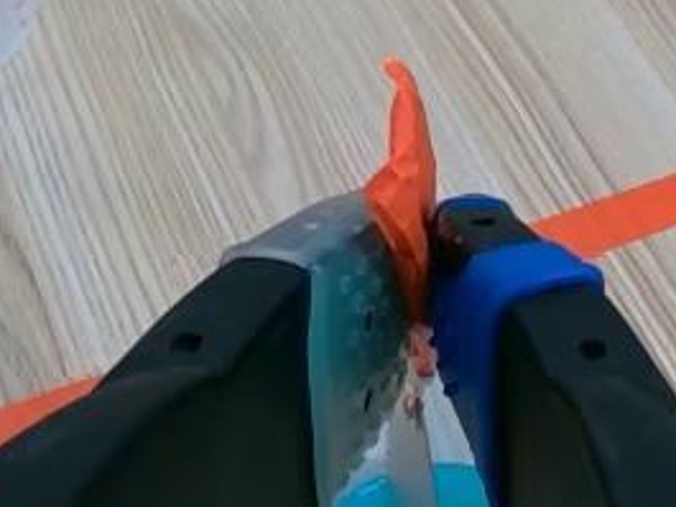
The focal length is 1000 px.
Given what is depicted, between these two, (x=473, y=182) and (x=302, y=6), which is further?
(x=302, y=6)

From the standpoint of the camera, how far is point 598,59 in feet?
1.278

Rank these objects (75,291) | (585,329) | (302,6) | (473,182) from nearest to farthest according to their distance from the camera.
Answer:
(585,329), (75,291), (473,182), (302,6)

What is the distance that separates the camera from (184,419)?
0.271 ft

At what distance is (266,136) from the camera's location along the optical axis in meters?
0.356

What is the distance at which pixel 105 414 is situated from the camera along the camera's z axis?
0.265 feet

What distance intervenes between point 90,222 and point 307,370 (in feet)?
0.789

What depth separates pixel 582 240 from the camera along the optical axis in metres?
0.347

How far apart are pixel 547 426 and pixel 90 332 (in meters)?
0.244

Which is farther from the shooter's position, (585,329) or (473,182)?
(473,182)

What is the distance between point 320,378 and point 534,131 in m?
0.277

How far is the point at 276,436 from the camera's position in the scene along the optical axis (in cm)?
10.0

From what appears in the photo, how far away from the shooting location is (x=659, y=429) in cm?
7.5

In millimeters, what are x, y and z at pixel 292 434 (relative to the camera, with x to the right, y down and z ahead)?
(-4, 18, 104)

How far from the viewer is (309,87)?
368mm

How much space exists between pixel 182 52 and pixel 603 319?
29.8 centimetres

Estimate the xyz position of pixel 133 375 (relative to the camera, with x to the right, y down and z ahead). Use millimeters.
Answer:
(-17, 10, 88)

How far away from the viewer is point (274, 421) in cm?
9.9

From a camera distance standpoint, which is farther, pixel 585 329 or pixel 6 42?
pixel 6 42

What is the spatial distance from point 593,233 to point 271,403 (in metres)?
0.270

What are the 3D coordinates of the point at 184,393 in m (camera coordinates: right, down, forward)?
(-0.012, 0.011, 0.084)

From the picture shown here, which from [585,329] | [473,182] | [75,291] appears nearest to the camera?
[585,329]
